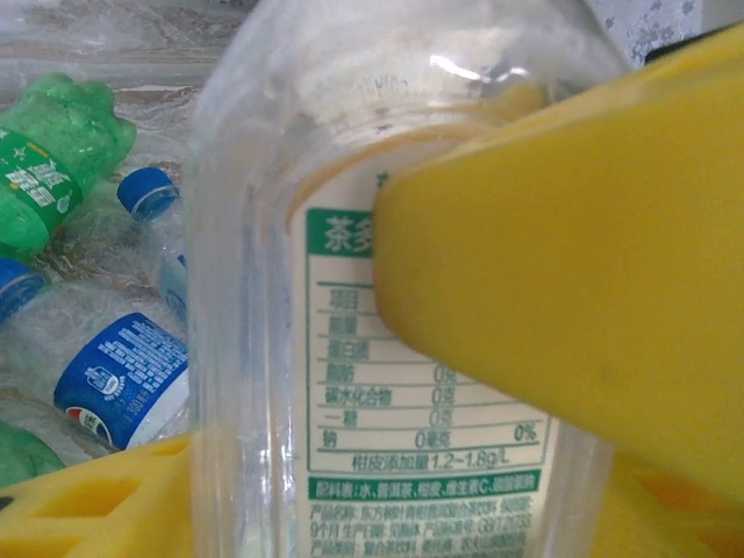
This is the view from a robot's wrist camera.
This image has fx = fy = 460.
To place a caption next to the green bottle seen at <65, 140> inside the gap between the green bottle seen at <65, 140> and the gripper, should it sit to the left or right of the green bottle seen at <65, 140>?
Answer:
right
If this photo were cropped to just its right half, would most of the green bottle seen at <65, 140> survive the crop?
Answer:
no
